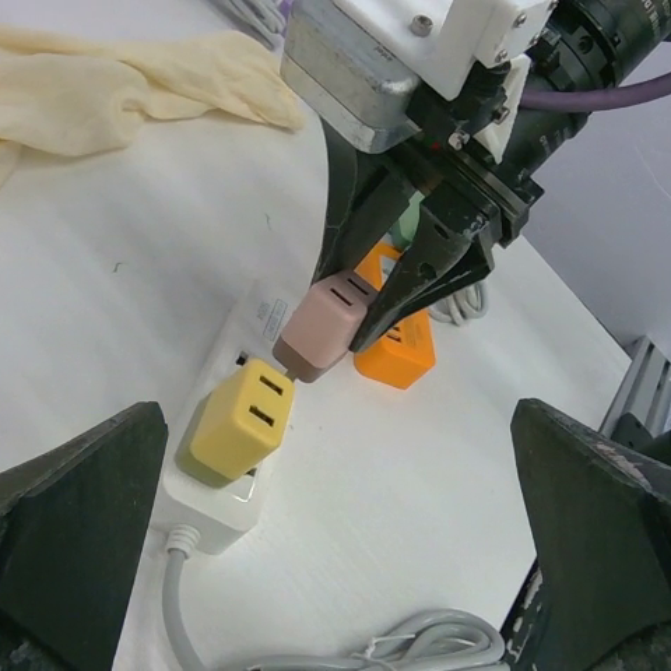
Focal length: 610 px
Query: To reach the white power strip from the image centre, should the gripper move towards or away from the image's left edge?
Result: Towards.
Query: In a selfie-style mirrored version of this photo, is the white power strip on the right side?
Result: Yes.
